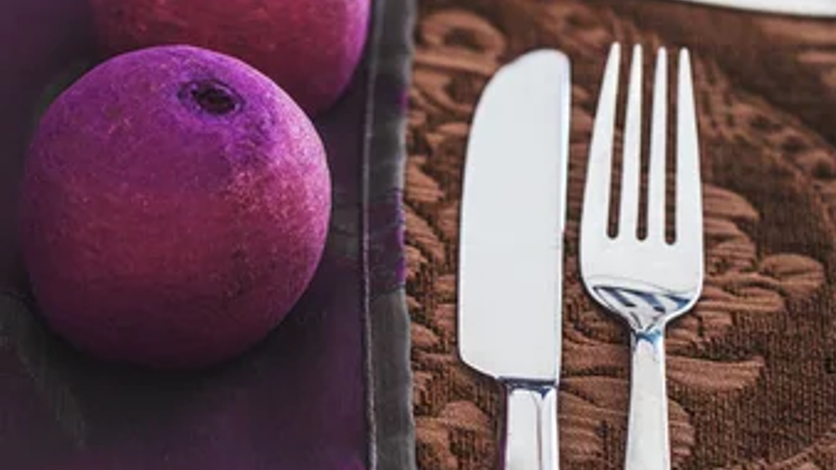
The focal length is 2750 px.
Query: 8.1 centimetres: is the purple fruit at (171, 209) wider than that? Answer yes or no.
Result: No.
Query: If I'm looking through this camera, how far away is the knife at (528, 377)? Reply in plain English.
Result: In camera coordinates, the knife at (528, 377) has a depth of 56.7 centimetres.
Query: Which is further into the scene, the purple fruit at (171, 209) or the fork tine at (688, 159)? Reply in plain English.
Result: Checking the purple fruit at (171, 209) against the fork tine at (688, 159), the farther from the camera turns out to be the fork tine.
